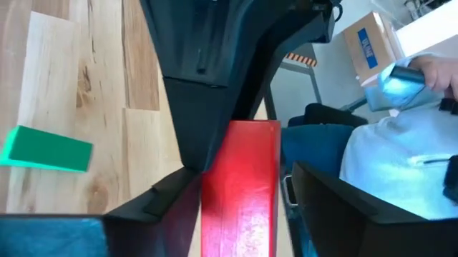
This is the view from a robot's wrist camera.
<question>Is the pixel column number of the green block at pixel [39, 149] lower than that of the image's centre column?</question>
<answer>yes</answer>
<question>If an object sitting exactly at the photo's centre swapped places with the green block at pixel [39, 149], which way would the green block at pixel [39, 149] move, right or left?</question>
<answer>right</answer>
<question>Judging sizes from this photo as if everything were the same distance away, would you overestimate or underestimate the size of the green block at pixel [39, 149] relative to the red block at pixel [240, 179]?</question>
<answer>underestimate</answer>
